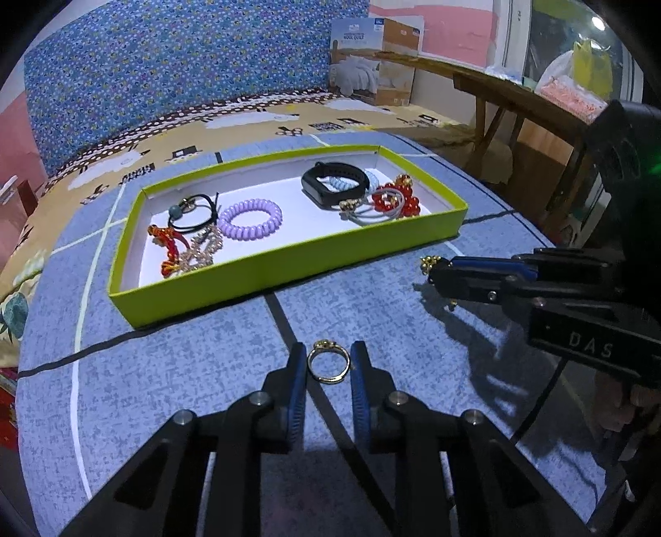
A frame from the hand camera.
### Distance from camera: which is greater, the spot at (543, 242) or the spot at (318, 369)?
The spot at (543, 242)

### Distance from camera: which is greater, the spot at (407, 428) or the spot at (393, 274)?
The spot at (393, 274)

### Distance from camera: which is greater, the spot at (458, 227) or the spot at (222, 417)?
The spot at (458, 227)

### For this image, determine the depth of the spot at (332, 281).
About 6.5 in

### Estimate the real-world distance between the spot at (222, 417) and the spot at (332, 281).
About 4.4 in

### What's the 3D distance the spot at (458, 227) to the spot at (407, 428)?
About 7.6 in

